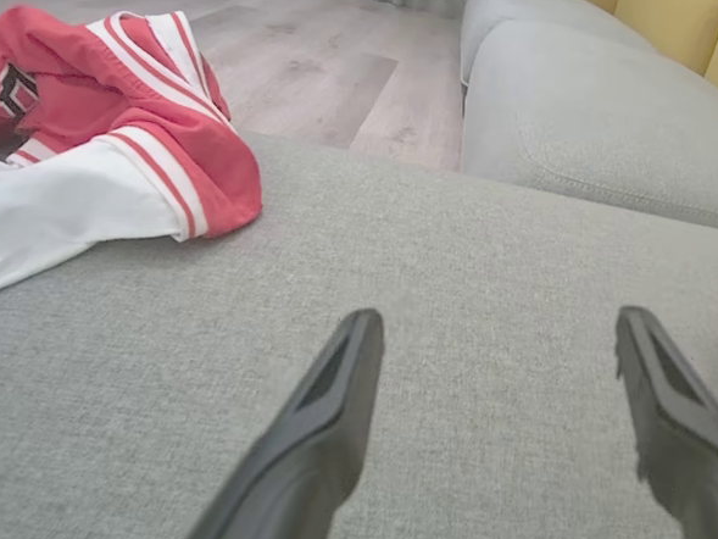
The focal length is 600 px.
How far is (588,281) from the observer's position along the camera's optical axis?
0.31 m

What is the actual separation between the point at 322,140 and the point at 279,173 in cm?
111.2

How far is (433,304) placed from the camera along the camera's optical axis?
0.28m

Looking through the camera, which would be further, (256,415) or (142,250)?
(142,250)

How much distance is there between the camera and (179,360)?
238 mm

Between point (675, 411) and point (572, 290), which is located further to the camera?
point (572, 290)

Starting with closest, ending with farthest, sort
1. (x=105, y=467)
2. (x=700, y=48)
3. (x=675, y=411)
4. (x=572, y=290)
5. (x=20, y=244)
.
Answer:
(x=675, y=411)
(x=105, y=467)
(x=20, y=244)
(x=572, y=290)
(x=700, y=48)

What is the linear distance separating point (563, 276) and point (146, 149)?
8.44 inches

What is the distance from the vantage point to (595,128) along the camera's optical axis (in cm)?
68.8

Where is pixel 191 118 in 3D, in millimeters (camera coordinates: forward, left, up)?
(312, 78, 73)

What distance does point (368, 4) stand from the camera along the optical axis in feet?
10.83

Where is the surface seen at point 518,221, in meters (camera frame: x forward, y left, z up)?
(0.377, -0.103, 0.032)

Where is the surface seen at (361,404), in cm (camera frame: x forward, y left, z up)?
(8.9, -0.1, -2.0)

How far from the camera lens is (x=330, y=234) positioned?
0.33 meters

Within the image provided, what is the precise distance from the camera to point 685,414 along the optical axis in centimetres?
7.2

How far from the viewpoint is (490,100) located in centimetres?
97.0

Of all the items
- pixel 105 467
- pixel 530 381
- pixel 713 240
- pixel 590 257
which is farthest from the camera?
pixel 713 240

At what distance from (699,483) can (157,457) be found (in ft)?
0.57

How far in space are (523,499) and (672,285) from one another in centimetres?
19.0

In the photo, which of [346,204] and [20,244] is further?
[346,204]

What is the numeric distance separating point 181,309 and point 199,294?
0.01 m

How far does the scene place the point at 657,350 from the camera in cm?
8.7

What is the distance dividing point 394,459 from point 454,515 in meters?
0.03
